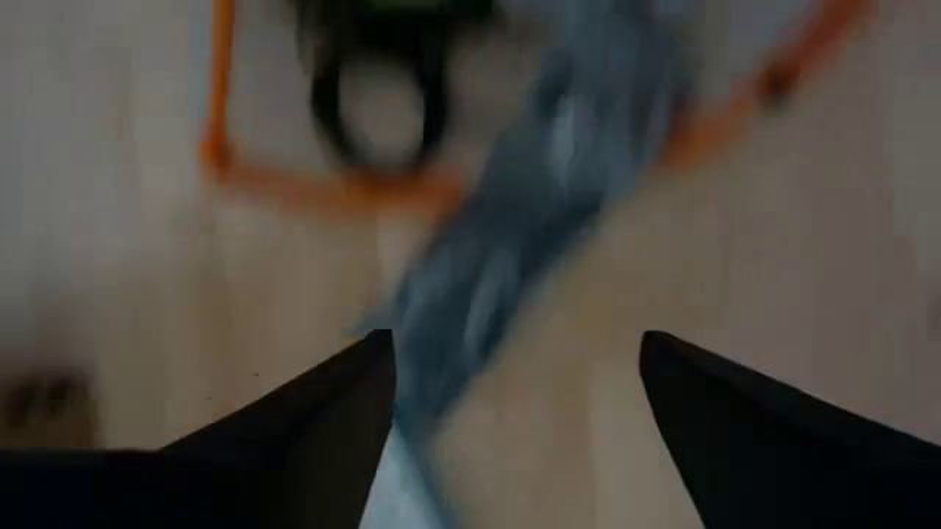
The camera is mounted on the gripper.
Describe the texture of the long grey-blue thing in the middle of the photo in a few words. Crumpled-looking, with blurry lighter streaks
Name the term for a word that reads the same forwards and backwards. A palindrome
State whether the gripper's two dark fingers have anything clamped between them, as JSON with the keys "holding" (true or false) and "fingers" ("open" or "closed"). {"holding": false, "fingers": "open"}
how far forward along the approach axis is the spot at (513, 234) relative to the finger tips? 11.2 cm
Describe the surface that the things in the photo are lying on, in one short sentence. They are on a pale, light-brown surface that looks like wood.
